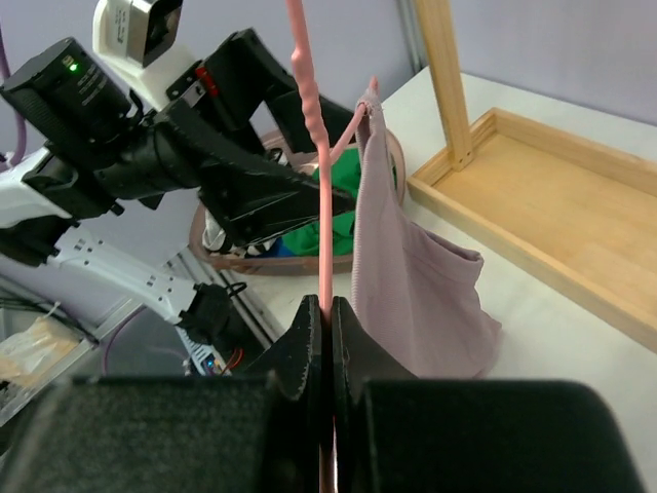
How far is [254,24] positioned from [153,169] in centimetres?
61.4

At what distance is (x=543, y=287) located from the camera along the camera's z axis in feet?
1.946

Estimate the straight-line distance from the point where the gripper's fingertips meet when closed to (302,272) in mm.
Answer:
597

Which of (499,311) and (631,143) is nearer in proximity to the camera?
(499,311)

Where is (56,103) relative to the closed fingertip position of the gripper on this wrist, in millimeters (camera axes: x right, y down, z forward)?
(-178, -115, 109)

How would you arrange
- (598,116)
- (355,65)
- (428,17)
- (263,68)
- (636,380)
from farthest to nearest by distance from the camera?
(355,65)
(598,116)
(428,17)
(636,380)
(263,68)

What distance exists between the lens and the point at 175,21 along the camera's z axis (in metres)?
0.248

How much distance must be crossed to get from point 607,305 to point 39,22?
35.06 inches

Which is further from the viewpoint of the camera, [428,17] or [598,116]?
[598,116]

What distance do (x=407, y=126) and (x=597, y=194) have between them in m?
0.420

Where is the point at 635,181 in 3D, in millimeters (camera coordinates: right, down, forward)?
(472, -108, 618)

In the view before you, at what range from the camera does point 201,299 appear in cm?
62.2

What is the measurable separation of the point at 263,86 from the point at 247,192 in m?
0.104

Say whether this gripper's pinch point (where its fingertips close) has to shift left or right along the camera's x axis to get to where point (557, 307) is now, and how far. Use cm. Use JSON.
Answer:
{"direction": "right", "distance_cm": 32.3}

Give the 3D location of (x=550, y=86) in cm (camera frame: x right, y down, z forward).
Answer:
(43.8, -32.9, 79.9)

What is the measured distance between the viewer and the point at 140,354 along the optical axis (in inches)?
31.22

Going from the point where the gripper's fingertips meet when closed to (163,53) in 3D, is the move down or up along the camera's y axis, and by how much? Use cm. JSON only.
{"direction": "up", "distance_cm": 14.5}

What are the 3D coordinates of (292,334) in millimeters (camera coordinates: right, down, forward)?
(-10, 21, 103)

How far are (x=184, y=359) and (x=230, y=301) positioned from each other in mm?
186

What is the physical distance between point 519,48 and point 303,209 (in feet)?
2.501

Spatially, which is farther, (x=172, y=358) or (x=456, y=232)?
(x=172, y=358)

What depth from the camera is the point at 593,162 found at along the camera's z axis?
659 millimetres

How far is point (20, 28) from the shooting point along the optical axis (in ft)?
1.910

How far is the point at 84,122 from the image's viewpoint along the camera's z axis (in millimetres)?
271

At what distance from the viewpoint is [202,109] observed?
11.02 inches

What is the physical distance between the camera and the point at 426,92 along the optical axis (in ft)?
3.148

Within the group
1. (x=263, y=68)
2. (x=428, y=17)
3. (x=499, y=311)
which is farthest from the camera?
(x=499, y=311)
